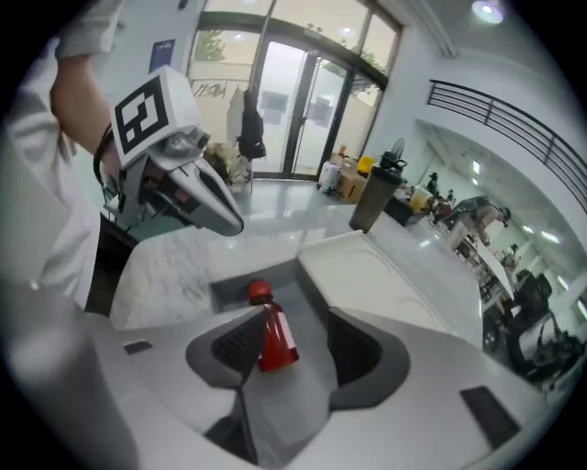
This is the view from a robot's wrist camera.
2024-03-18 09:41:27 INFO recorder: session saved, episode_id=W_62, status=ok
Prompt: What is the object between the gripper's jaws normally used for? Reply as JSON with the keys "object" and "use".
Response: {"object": "bottle", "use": "holding liquid"}

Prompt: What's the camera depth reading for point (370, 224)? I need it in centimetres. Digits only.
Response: 37.5

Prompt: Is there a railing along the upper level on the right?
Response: Yes, a dark railing.

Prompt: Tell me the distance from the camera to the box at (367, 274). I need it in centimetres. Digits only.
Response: 19.0

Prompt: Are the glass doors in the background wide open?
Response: No, the glass doors look closed.

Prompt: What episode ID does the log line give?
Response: W_62

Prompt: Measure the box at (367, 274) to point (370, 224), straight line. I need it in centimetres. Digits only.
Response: 23.5

